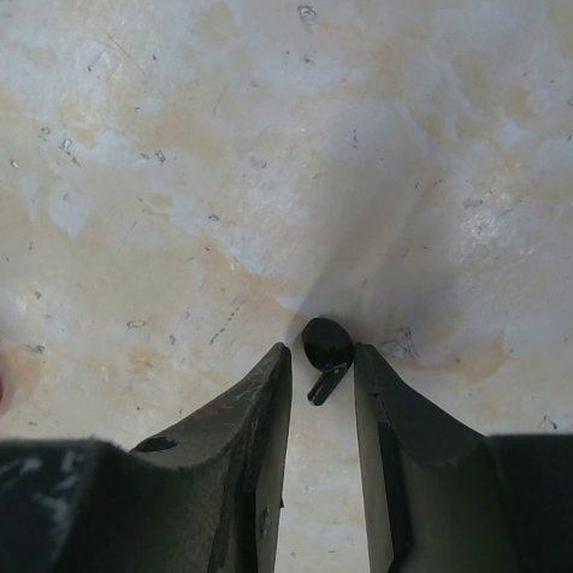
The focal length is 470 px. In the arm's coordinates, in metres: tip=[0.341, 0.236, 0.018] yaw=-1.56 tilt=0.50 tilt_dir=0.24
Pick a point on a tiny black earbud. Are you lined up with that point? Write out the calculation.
Tiny black earbud: at (328, 342)
Spot straight below the gripper: (325, 352)
Offset right in the picture ≈ 0.001 m
Offset up in the picture ≈ 0.004 m
Picture right, in the arm's axes = (cos(yaw), sin(yaw)) = (cos(-1.56), sin(-1.56)) = (0.011, -1.000)
Picture up, in the arm's axes = (-sin(yaw), cos(yaw)) = (1.000, 0.011)
Move = offset right * picture right + offset up * picture up = 0.001 * (0.011, -1.000) + 0.004 * (1.000, 0.011) = (0.004, -0.001) m
Goal = tip + move = (0.341, 0.236) + (0.004, -0.001) = (0.345, 0.235) m
Distance to move = sqrt(0.004^2 + (-0.001)^2) = 0.004 m
Lined up (within 0.02 m)? 0.004 < 0.02, so yes
